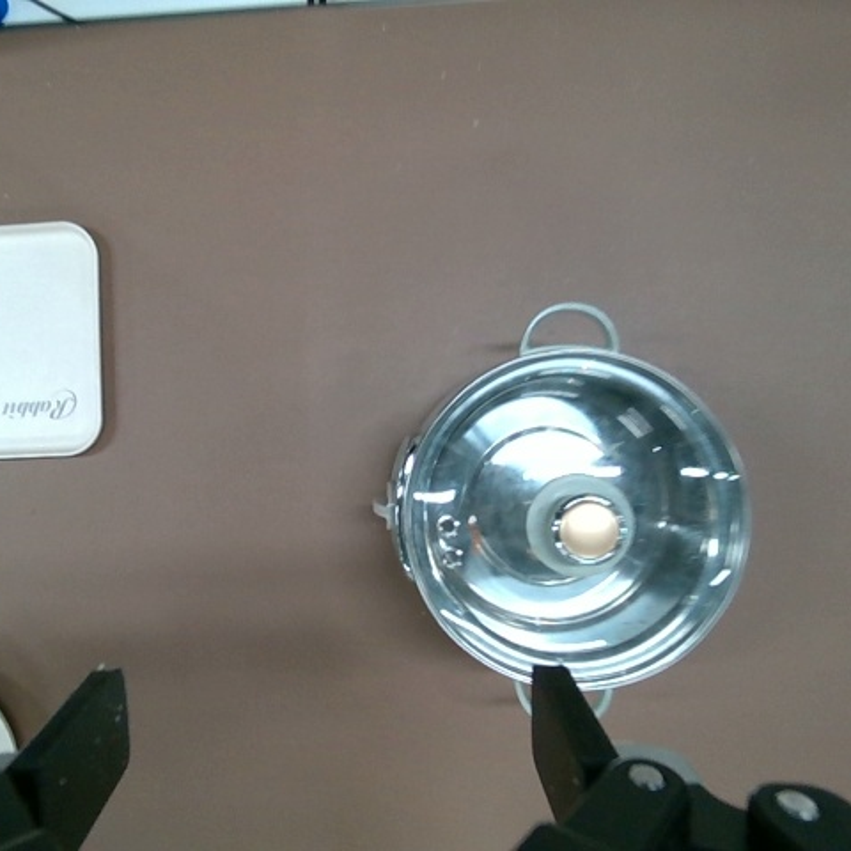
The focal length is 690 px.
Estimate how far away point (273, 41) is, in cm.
64.0
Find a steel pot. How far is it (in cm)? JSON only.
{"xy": [566, 513], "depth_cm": 43.5}
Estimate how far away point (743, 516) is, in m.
0.471
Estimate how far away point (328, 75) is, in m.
0.635
